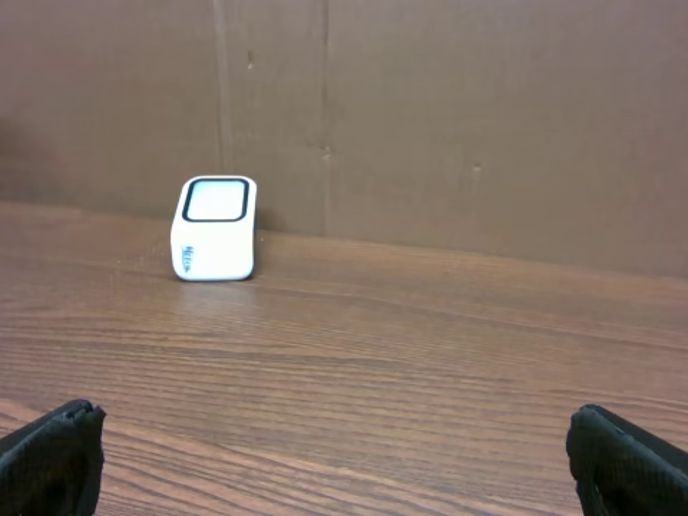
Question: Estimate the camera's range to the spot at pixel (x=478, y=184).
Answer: about 0.581m

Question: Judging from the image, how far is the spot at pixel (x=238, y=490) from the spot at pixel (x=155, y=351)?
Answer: about 0.170m

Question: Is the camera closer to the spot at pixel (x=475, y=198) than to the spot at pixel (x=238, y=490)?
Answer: no

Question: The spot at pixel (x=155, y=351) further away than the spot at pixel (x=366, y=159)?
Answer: no

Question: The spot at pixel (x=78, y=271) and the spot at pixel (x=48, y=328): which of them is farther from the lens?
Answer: the spot at pixel (x=78, y=271)

